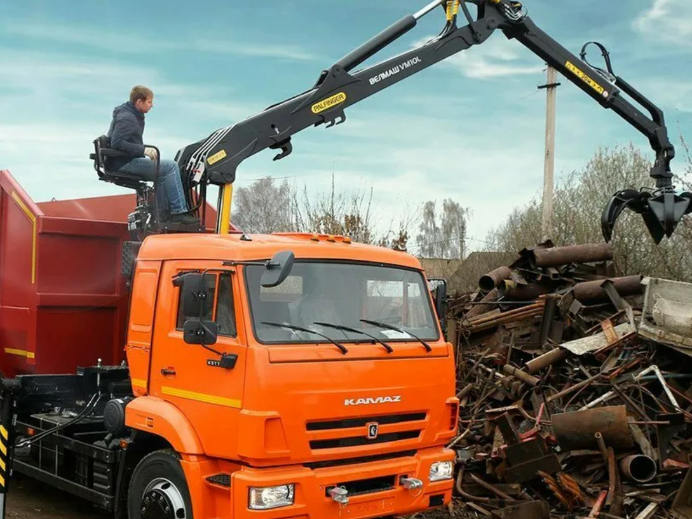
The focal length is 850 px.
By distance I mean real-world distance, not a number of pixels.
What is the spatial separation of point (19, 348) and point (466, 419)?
5.26 m

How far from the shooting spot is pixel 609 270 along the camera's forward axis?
12665mm

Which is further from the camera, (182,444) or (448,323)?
(448,323)

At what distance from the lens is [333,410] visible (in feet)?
19.3

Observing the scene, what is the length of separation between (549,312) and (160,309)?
247 inches

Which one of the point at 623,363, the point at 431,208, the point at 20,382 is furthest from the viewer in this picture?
the point at 431,208

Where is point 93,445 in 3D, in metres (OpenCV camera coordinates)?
(-2.09, 1.54, 6.99)

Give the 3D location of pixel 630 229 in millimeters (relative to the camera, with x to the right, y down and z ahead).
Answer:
(5741, -612, 17757)

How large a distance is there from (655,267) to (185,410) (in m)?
13.2

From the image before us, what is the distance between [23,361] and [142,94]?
2.76 metres

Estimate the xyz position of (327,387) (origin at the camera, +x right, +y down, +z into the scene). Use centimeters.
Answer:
(-13, 88, 586)

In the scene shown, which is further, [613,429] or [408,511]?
[613,429]

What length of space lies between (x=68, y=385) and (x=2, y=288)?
1223 mm

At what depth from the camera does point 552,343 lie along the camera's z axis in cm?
1111

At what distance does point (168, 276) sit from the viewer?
21.8 feet

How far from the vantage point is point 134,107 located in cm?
791

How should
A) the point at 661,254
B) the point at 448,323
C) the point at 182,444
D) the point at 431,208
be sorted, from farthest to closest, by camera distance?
the point at 431,208 > the point at 661,254 > the point at 448,323 > the point at 182,444

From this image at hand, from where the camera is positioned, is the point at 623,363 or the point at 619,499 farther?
the point at 623,363

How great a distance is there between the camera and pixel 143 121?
8.00m

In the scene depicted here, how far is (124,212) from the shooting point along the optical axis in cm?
916

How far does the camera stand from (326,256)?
6.36 metres

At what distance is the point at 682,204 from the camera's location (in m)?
9.21

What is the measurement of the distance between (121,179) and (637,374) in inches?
233
